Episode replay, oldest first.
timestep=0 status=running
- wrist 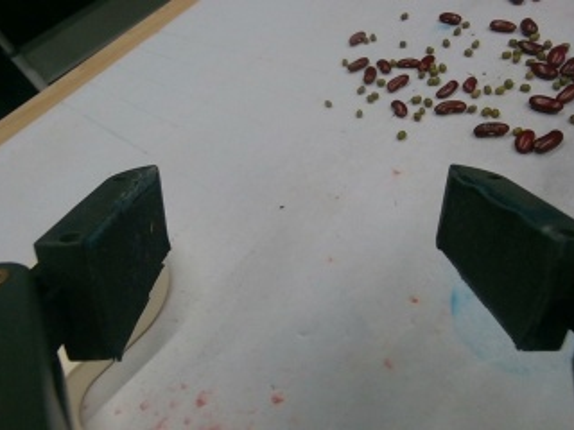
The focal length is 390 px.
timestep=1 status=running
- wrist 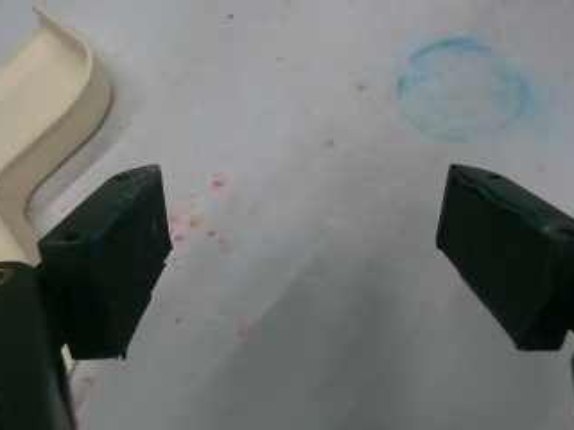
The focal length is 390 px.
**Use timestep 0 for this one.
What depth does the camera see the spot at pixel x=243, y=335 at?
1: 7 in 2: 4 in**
1: 7 in

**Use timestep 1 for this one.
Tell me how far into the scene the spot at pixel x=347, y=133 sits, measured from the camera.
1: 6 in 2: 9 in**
1: 6 in

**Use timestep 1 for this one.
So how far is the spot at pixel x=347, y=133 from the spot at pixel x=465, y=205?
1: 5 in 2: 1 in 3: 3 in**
3: 3 in

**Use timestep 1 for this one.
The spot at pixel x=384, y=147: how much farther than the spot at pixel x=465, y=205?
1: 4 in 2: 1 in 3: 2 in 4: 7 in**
3: 2 in

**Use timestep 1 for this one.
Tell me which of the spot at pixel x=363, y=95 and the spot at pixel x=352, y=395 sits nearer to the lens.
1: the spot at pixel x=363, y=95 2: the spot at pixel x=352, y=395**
2: the spot at pixel x=352, y=395

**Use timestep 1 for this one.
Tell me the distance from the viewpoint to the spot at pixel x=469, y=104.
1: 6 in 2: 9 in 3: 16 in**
1: 6 in

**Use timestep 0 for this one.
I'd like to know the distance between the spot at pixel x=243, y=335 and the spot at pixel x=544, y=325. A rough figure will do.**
5 in.

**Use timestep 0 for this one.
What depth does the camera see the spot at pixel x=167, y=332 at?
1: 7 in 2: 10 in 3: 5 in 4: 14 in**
1: 7 in

